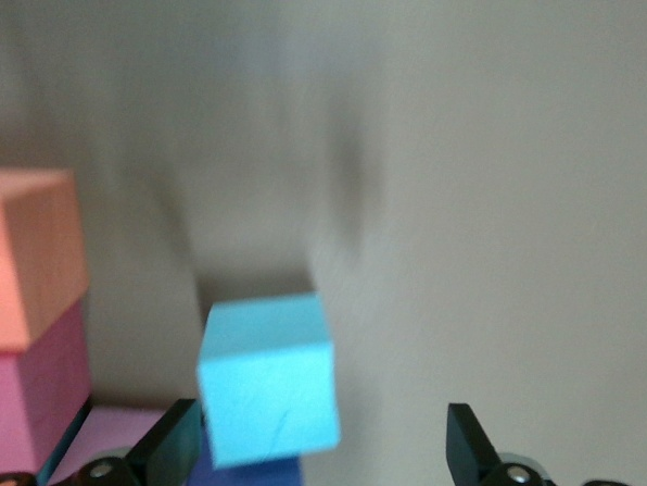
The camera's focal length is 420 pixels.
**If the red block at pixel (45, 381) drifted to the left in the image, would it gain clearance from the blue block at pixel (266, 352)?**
yes

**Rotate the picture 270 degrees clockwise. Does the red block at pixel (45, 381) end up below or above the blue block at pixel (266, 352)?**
below

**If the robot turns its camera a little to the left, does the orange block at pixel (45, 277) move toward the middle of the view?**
yes

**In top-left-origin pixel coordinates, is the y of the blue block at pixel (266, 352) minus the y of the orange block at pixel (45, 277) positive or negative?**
positive

